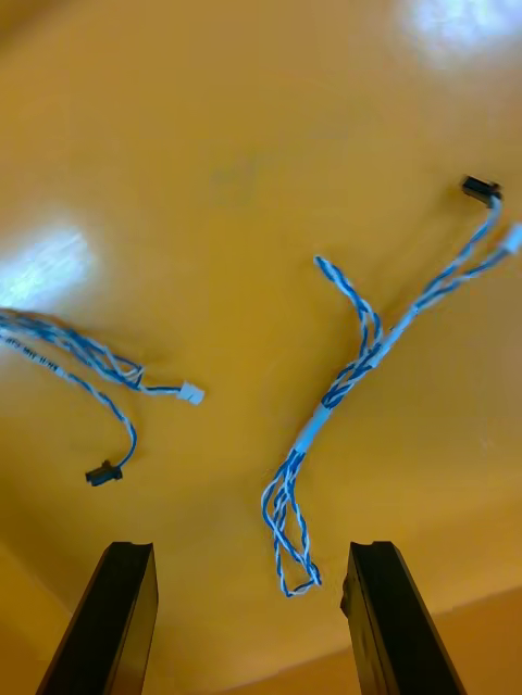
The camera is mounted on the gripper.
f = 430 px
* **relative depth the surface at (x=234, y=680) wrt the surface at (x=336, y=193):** 3 in
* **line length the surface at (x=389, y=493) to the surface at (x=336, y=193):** 5 in
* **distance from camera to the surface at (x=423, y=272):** 5 in
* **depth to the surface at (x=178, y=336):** 6 in
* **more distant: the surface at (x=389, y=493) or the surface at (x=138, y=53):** the surface at (x=389, y=493)
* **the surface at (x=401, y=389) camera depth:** 6 in
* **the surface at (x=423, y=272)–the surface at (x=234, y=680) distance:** 8 in
